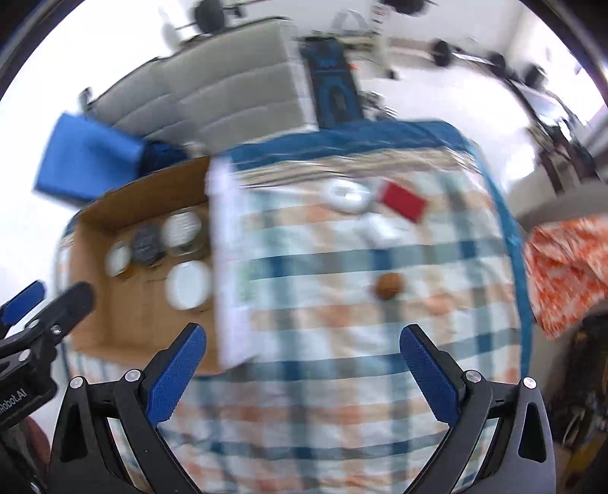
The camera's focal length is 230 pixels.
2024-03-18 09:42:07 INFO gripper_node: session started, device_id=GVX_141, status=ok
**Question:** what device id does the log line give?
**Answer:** GVX_141

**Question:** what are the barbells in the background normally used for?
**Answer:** lifting weights

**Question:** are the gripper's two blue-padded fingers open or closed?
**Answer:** open

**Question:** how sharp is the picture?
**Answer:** it's rather blurry, especially around the objects on the checked cloth.

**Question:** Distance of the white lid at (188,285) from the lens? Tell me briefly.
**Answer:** 29.4 centimetres, roughly.

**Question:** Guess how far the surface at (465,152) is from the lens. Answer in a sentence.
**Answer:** The camera is 29.3 centimetres from the surface at (465,152).

